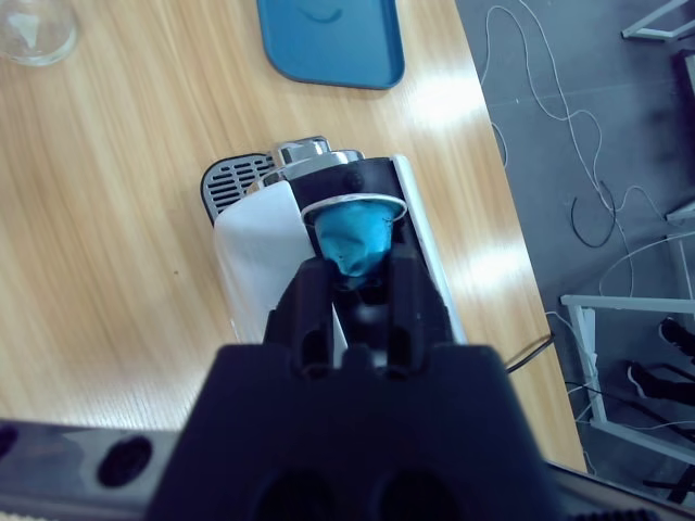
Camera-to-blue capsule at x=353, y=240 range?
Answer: About 0.116 meters from the camera.
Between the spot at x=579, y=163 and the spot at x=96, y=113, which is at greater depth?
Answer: The more distant is the spot at x=579, y=163.
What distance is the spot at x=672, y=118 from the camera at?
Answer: Around 2.312 meters.
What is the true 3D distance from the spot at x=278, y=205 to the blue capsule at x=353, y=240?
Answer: The distance is about 0.032 meters.
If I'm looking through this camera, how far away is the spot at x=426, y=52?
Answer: Looks like 0.422 meters.
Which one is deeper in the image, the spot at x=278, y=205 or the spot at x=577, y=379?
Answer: That's the spot at x=577, y=379.
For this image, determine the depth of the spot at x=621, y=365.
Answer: Approximately 1.914 meters.
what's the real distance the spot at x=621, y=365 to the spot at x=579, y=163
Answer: roughly 1.225 meters
